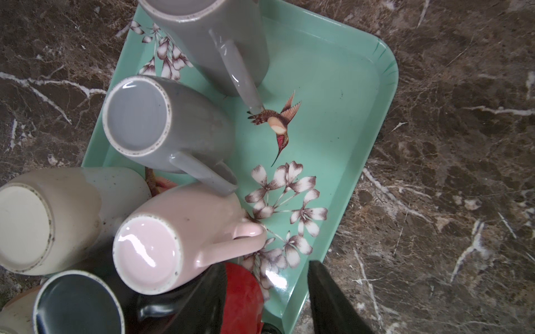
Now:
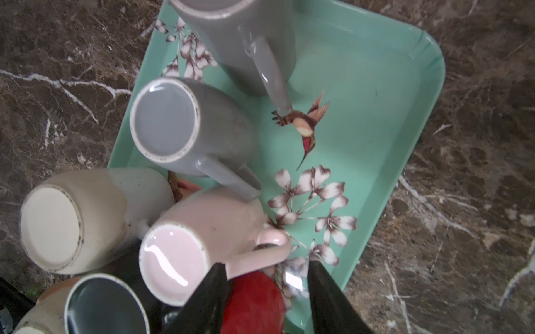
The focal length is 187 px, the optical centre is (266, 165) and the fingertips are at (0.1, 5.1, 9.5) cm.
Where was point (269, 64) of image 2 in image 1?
[239, 66]
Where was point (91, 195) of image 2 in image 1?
[63, 193]
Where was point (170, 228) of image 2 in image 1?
[143, 219]
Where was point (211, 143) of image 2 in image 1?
[185, 139]
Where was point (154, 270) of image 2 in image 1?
[128, 260]
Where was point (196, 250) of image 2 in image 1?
[170, 239]
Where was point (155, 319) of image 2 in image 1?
[130, 312]
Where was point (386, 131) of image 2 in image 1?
[351, 129]
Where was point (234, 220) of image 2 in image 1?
[210, 214]
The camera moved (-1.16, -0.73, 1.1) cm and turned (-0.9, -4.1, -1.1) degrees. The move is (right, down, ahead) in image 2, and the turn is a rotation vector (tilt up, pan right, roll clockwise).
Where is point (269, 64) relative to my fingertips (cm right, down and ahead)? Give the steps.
In image 1: (239, 66)
Lens distortion: small
Without the rotation = (239, 66) rotated by (0.9, 4.1, 1.1) degrees = (254, 63)
Disparity in x = 254 − 269 = -15 px
Pixels from centre = 254 − 266 = -12 px
Depth = (focal length × move right − pixels from centre × move ahead) / disparity = (187 × (-1.16) − (-12) × 1.1) / (-15) = (-216.92 − (-13.2)) / (-15) = -203.72 / (-15) = 13.6 cm
Right of the camera ≈ 0.3 cm
Down from the camera ≈ -6.9 cm
From the fingertips = (right, down, depth) − fingertips = (0.3, -6.9, 13.6) − (0.1, 5.1, 9.5) = (0.2, -12.0, 4.1) cm
Is that point where the fingertips would close? no
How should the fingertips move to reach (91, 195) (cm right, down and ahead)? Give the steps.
In image 1: (63, 193)
Lens distortion: small
Without the rotation = (63, 193) rotated by (0.9, 4.1, 1.1) degrees = (90, 185)
Disparity in y = 185 − 195 = -10 px
Pixels from centre = 185 − 165 = 20 px
Depth = (focal length × move down − pixels from centre × move ahead) / disparity = (187 × (-0.73) − 20 × 1.1) / (-10) = (-136.51 − 22) / (-10) = -158.51 / (-10) = 15.9 cm
Right of the camera ≈ -14.9 cm
Down from the camera ≈ 2.4 cm
From the fingertips = (right, down, depth) − fingertips = (-14.9, 2.4, 15.9) − (0.1, 5.1, 9.5) = (-15.0, -2.7, 6.4) cm
Is that point where the fingertips would close? no
